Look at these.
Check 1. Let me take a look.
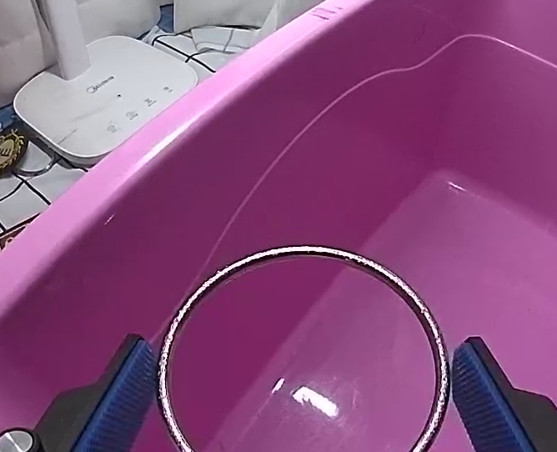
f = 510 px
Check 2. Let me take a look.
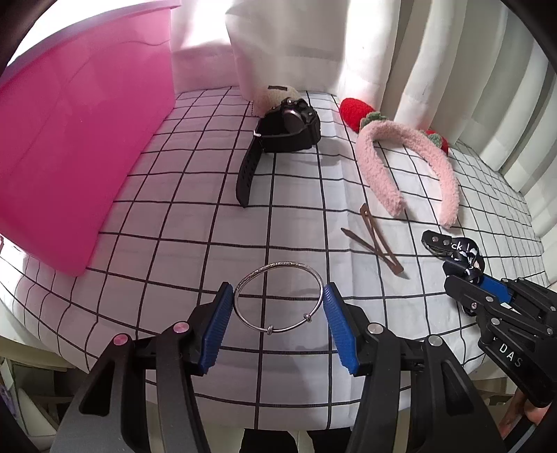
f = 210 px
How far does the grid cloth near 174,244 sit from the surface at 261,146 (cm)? 13.2
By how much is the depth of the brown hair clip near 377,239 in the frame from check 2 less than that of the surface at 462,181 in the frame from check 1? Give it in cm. 19.1
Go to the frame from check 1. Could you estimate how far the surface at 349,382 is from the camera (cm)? 28.4
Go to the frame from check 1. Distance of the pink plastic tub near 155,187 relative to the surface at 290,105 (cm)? 6.4
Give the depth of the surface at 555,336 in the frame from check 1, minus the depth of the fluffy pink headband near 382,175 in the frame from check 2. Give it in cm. 10.8
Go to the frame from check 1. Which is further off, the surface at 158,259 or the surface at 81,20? surface at 81,20
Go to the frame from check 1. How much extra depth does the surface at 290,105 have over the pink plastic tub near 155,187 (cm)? 4.1
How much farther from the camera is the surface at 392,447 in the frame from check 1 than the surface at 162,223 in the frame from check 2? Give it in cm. 8.8
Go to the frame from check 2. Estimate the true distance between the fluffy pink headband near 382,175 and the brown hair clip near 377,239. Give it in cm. 6.7
